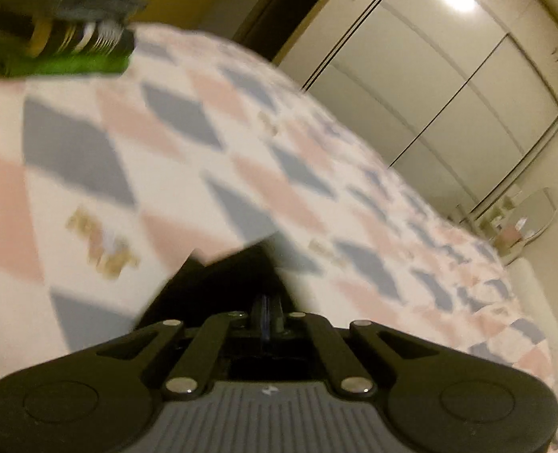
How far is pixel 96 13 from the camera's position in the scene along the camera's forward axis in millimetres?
305

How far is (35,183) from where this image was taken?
0.201 meters

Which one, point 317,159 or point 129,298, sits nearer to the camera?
point 129,298

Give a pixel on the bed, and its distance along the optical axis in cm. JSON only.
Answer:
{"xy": [87, 161], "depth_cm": 26.9}

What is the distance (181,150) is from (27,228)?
283mm

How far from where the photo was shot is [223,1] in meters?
2.733

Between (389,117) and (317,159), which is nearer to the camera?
(317,159)

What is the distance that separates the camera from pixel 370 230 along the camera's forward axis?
2.194 ft

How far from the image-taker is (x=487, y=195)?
210.0 cm

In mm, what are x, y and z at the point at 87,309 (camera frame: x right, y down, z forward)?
(-133, 58, 170)

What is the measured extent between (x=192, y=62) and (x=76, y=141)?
48.3 cm

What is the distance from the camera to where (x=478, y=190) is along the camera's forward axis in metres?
2.106

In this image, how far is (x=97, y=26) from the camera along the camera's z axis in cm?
32.5

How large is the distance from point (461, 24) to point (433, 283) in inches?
82.23

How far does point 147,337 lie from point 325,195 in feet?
1.939

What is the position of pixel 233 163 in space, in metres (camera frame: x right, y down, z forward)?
(-0.079, -0.111, 0.509)

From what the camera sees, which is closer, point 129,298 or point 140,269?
point 129,298

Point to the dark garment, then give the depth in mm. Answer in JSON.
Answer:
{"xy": [231, 281], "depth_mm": 164}

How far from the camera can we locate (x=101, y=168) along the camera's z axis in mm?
276
